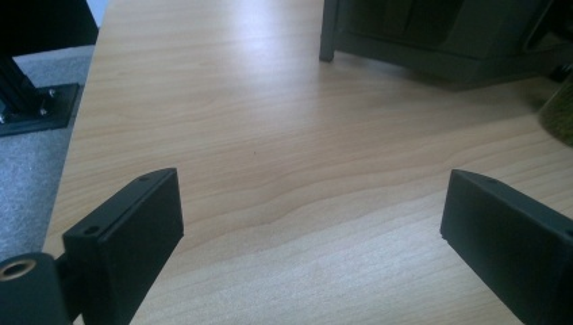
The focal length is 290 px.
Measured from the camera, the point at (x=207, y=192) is 18.8 centimeters away.
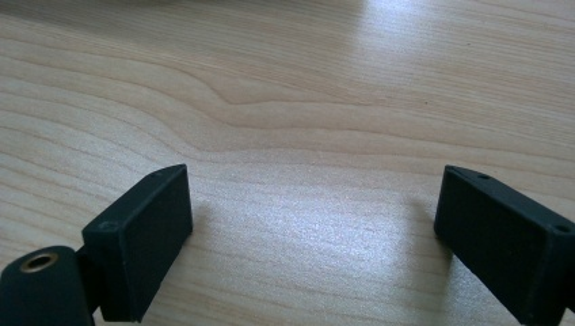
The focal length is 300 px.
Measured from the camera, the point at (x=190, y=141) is 11.8 centimeters away.
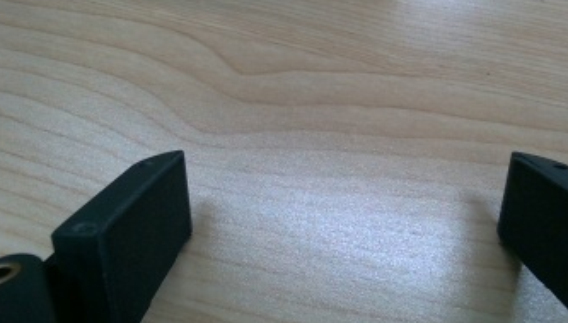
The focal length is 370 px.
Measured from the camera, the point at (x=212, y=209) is 10.7 centimeters away.
